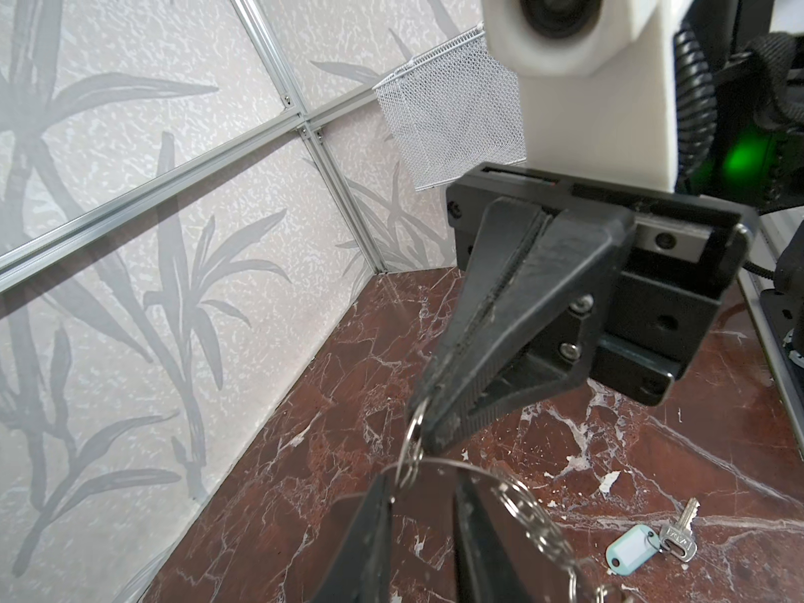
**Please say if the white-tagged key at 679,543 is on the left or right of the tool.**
right

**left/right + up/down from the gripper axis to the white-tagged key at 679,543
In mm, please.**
222 millimetres right and 215 millimetres down

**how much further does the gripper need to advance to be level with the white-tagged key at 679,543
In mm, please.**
107 millimetres

